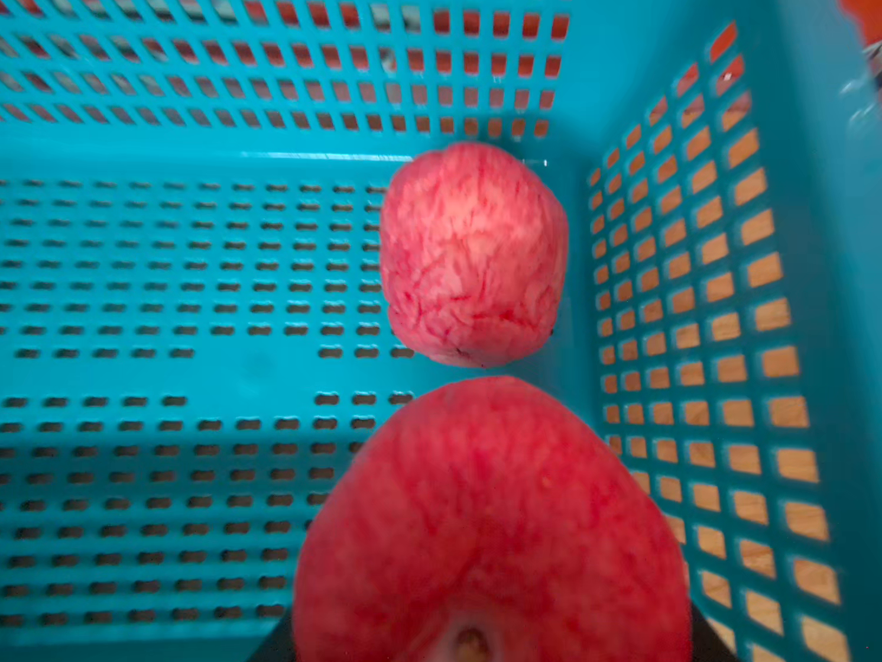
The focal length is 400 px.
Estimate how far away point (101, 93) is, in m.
0.160
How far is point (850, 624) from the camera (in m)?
0.076
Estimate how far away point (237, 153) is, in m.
0.185
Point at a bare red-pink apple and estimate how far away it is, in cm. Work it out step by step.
Location: (490, 556)
Opposite edges: (310, 528), (668, 528)
Apparent size = 668 - 310 = 358 px
Physical size ≈ 5.7 cm
Depth = focal length × physical size / apparent size = 400 × 5.7 / 358 = 6.4 cm
